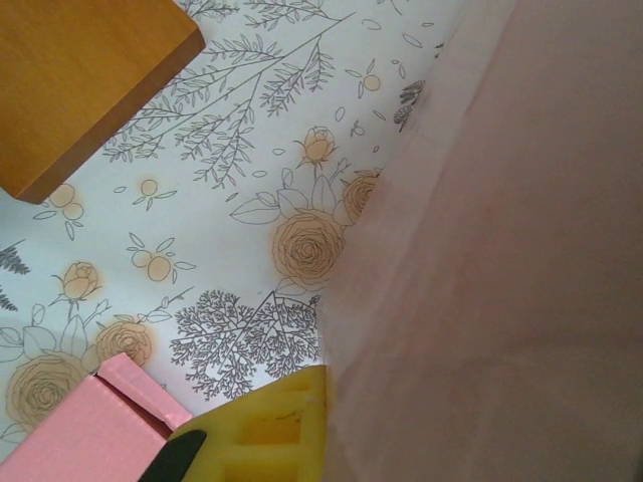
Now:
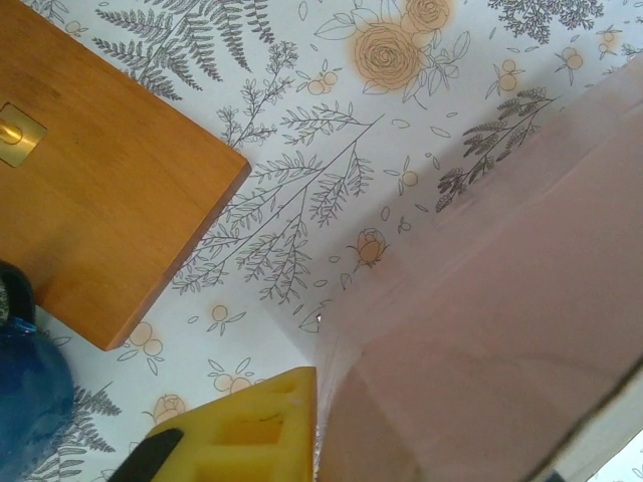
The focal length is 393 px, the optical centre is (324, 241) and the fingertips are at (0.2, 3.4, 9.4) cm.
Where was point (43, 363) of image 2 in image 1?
out of view
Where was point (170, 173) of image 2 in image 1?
[112, 25]
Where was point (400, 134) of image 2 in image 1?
[369, 35]
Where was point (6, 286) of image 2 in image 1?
out of view
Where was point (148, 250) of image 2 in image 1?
[76, 101]
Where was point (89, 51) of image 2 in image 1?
out of view
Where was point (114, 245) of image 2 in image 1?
[40, 90]
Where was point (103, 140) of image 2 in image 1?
out of view
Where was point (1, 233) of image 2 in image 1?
out of view
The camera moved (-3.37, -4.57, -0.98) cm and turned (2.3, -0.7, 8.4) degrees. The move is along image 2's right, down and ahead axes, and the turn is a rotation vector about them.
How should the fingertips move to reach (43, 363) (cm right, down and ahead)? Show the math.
In image 1: out of view, so can't triangulate
Depth ≈ 18.2 cm
Right of the camera ≈ -13.2 cm
Down from the camera ≈ 5.7 cm
Offset = (right, down, depth) − fingertips = (-13.2, 5.7, 18.2) − (0.2, 3.4, 9.4) = (-13.4, 2.3, 8.8) cm
Between the fingers? no
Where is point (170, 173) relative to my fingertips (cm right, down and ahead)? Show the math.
In image 1: (112, 25)
Lens distortion: small
With the camera's turn undone = (112, 25) rotated by (-2.3, 0.7, -8.4) degrees = (95, 78)
Parallax in y = 78 − 173 = -95 px
Pixels from centre = 78 − 241 = -163 px
Depth = (focal length × move down − pixels from centre × move ahead) ÷ parallax = (393 × (-4.57) − (-163) × (-0.98)) ÷ (-95) = (-1796.01 − 159.74) ÷ (-95) = -1955.75 ÷ (-95) = 20.6 cm
Right of the camera = (x − centre x) × depth ÷ focal length = (170 − 324) × 20.6 ÷ 393 = -8.1 cm
Down from the camera = (y − centre y) × depth ÷ focal length = (173 − 241) × 20.6 ÷ 393 = -3.6 cm
Offset = (right, down, depth) − fingertips = (-8.1, -3.6, 20.6) − (0.2, 3.4, 9.4) = (-8.3, -7.0, 11.2) cm
Between the fingers? no
